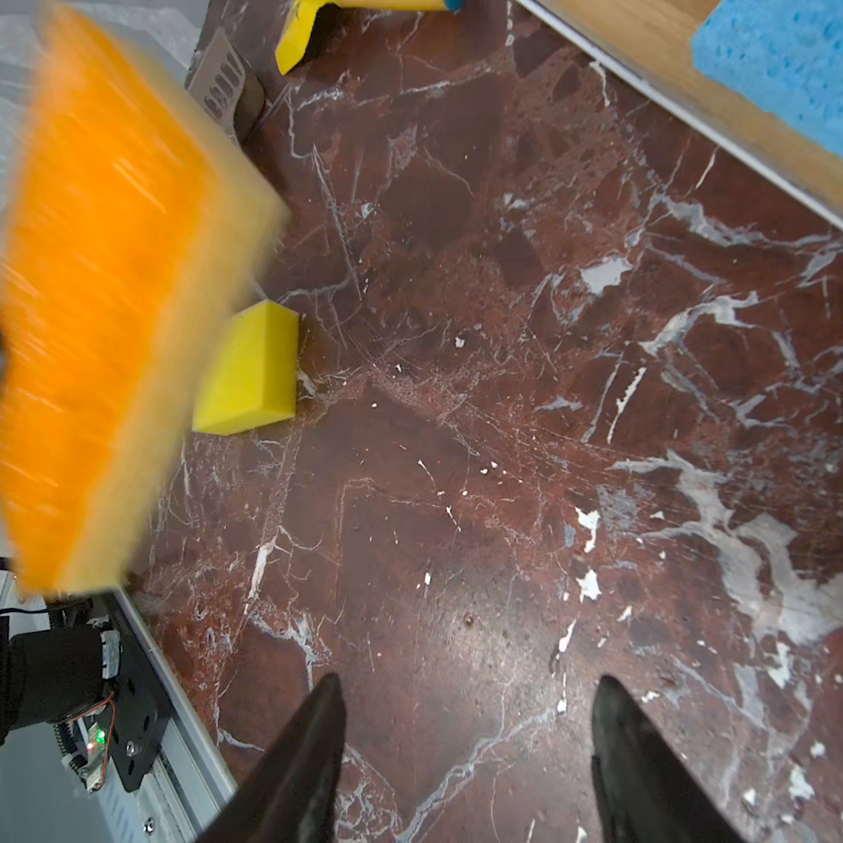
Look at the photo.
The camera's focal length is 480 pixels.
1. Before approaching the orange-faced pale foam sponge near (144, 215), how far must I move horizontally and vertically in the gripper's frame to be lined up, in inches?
3.0 inches to the left, 3.1 inches up
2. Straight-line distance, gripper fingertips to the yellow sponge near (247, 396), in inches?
10.4 inches
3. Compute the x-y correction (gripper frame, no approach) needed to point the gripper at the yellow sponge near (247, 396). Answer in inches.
5.3 inches to the left, 1.4 inches down
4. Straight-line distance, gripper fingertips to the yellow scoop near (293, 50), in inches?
17.1 inches
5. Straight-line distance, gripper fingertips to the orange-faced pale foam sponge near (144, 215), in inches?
5.1 inches
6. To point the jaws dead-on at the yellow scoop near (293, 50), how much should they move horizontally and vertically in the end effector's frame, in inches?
4.8 inches to the left, 6.4 inches up
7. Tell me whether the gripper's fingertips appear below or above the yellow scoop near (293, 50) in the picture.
below
